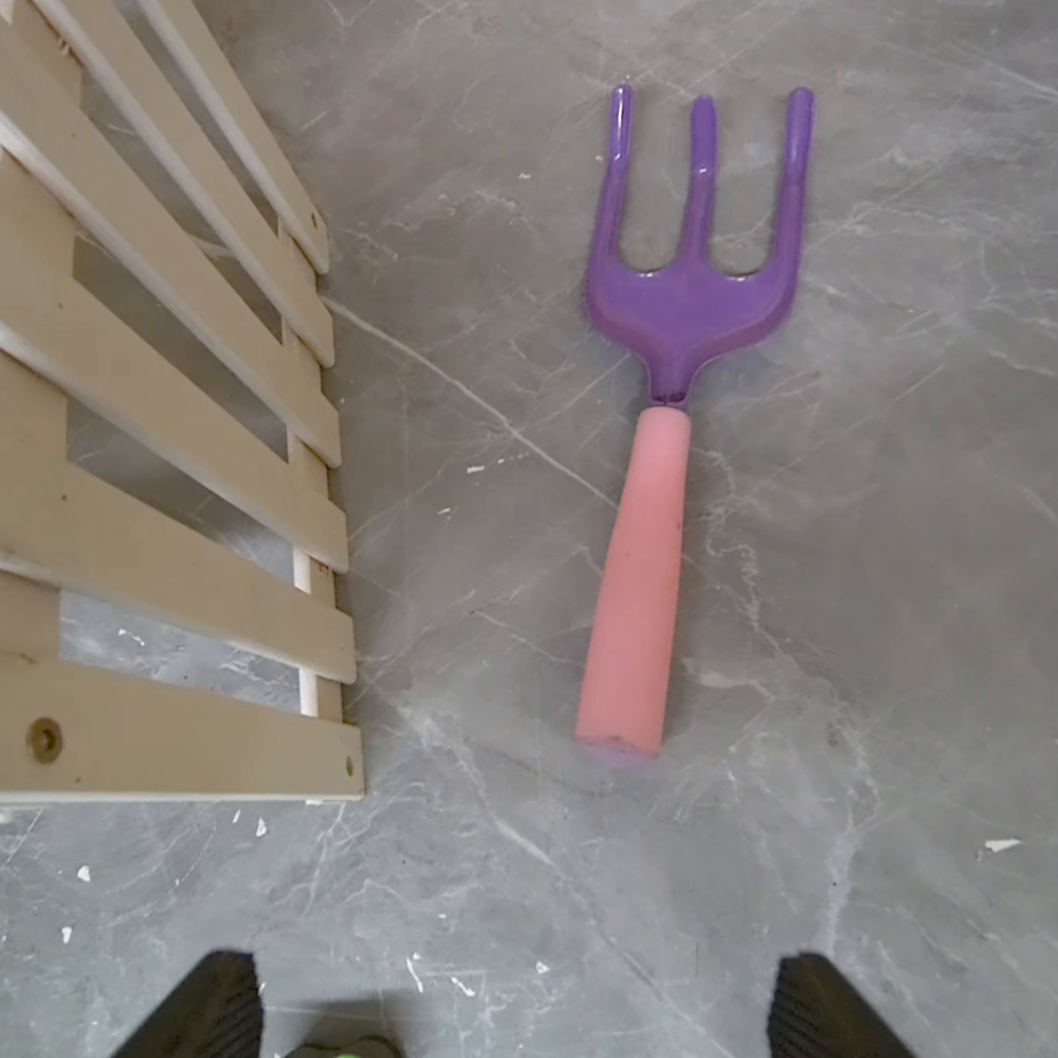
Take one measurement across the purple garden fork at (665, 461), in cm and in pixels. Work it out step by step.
True size ≈ 20.9 cm
Edge pixels: (623, 758), (715, 110)
Apparent size = √((715 − 623)² + (758 − 110)²) = 654 px
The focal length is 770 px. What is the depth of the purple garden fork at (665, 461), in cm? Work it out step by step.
Depth = focal length × true size ÷ apparent size = 770 × 20.9 ÷ 654 = 24.6 cm
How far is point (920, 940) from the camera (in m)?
0.210
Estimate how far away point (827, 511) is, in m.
0.244
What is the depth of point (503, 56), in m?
0.319
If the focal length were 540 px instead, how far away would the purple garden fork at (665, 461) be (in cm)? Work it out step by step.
Depth = focal length × true size ÷ apparent size = 540 × 20.9 ÷ 654 = 17.3 cm
